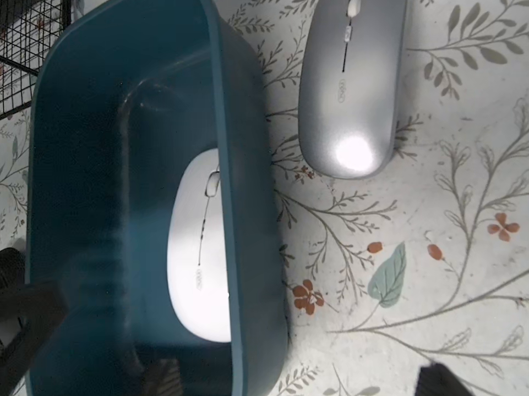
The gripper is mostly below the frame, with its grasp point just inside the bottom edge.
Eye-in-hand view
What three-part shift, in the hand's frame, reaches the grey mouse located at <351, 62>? Right by 0.025 m, up by 0.048 m, forward by 0.137 m.
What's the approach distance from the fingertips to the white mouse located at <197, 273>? 0.105 m.
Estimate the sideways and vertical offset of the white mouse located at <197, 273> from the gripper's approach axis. Left by 0.061 m, down by 0.058 m.
